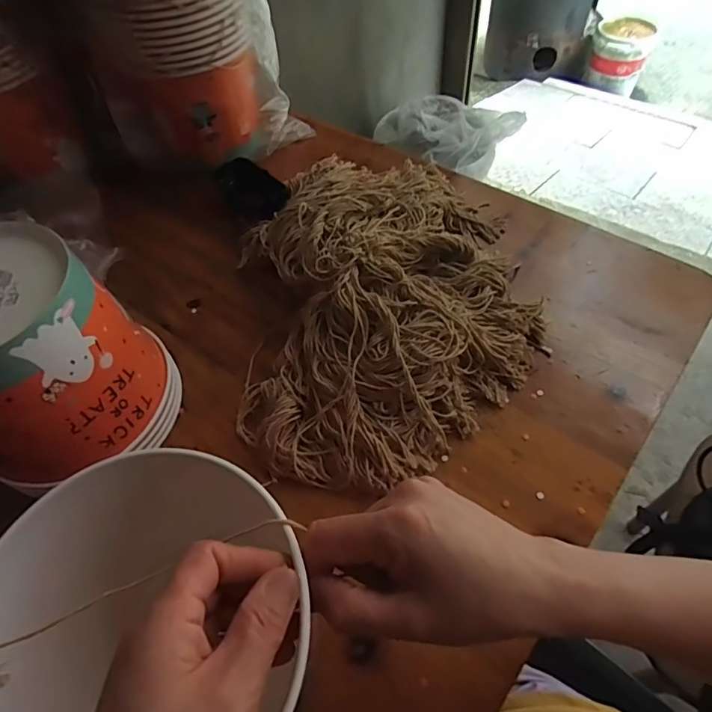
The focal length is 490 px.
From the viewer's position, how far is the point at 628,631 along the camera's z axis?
234mm

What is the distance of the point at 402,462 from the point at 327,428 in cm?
6.5

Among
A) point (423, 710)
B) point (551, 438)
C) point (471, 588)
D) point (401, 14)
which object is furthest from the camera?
point (401, 14)

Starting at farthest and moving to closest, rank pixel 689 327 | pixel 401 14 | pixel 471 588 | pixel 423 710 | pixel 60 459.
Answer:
pixel 401 14
pixel 689 327
pixel 60 459
pixel 423 710
pixel 471 588

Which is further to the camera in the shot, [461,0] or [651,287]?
[461,0]

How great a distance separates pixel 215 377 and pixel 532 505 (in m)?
0.29

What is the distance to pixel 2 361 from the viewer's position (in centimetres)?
28.9

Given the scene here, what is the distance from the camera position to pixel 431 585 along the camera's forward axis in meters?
0.21

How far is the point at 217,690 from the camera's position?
0.17 m

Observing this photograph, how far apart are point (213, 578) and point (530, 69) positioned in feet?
9.19

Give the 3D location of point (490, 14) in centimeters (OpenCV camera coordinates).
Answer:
(64.0, -161.9, 232.2)

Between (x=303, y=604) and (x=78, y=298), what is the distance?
0.795ft

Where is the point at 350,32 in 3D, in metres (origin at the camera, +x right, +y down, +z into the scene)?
(-0.012, -0.688, 1.041)

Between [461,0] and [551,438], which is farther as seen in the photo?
[461,0]

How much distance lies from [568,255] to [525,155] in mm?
1545

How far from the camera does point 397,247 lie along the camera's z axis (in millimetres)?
457

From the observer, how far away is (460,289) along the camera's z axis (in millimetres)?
455

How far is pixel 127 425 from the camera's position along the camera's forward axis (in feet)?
1.25

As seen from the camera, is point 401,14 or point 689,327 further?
point 401,14

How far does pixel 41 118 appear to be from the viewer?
0.56 metres

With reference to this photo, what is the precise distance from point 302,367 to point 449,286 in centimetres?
15.7

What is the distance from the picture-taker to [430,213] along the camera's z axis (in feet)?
1.69

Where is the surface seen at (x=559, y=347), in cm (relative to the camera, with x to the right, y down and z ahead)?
(18.5, -0.8, 44.5)
